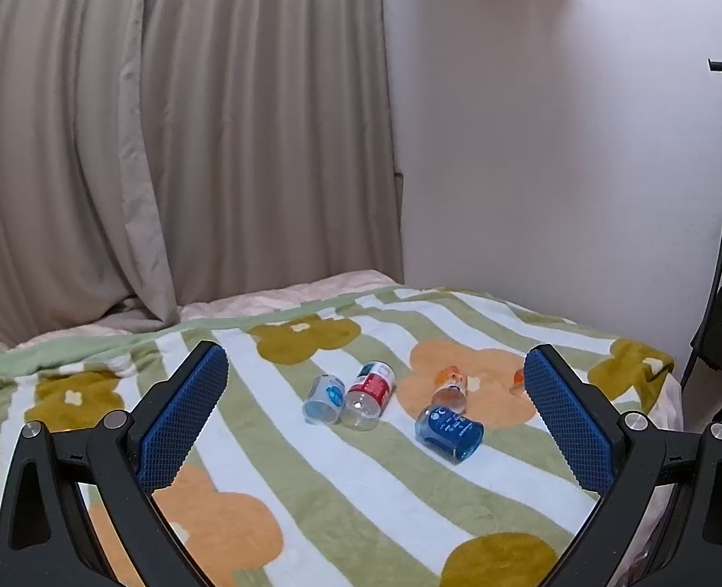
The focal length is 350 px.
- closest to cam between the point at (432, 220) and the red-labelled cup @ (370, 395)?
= red-labelled cup @ (370, 395)
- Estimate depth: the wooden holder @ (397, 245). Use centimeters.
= no wooden holder in view
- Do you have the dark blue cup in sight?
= yes
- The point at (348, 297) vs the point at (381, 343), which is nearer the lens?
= point at (381, 343)
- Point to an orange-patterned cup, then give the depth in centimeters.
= (450, 387), 54.7 cm
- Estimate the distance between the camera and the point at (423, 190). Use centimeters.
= 122.1
